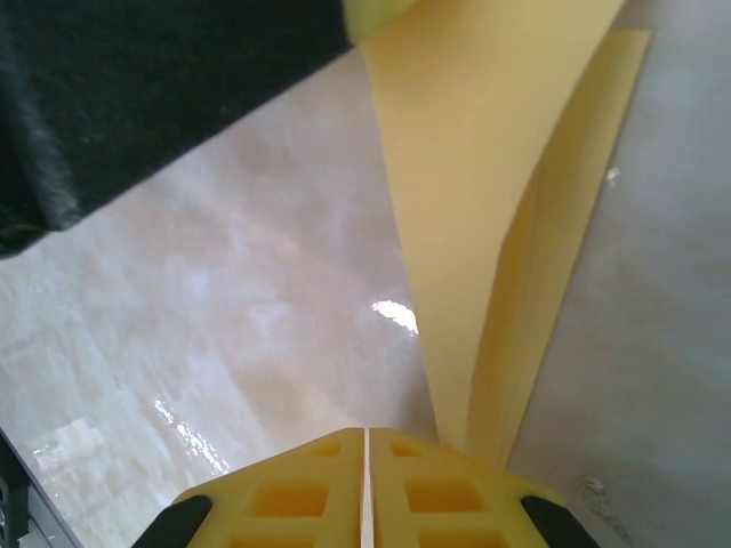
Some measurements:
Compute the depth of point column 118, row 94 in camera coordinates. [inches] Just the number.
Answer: 1.3
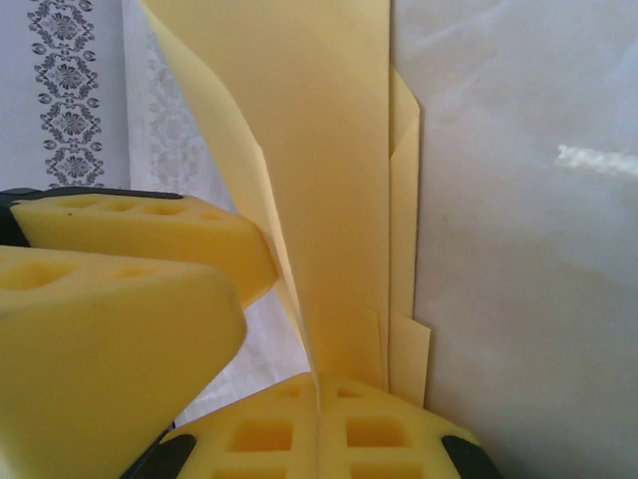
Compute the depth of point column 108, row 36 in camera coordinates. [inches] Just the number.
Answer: 18.4
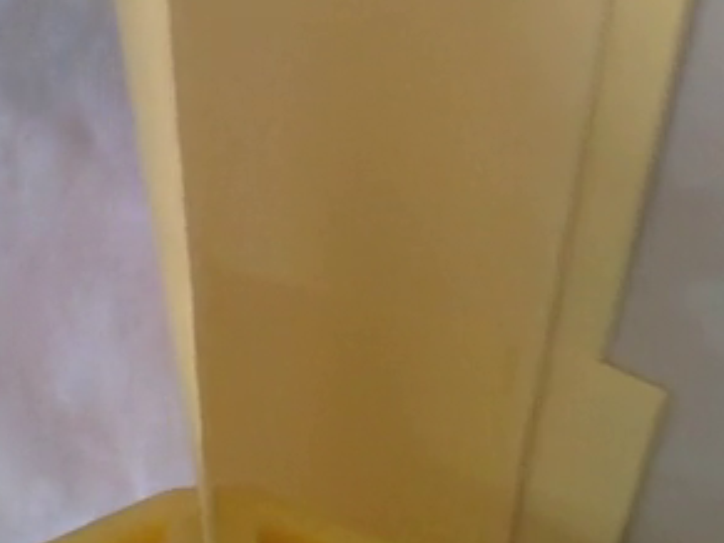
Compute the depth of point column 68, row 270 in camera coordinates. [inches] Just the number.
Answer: 6.3
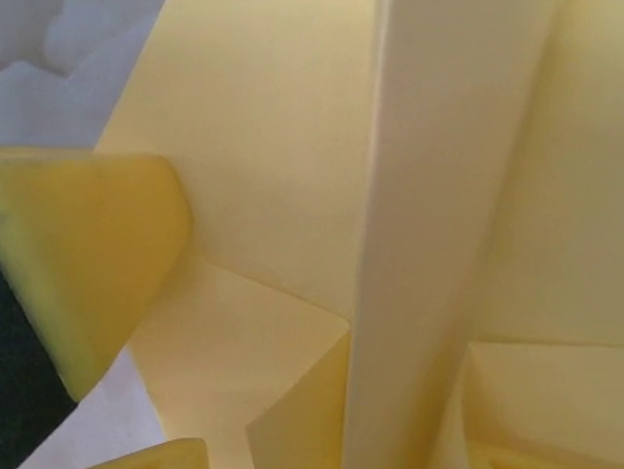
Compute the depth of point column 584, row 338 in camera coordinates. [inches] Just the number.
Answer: 3.9
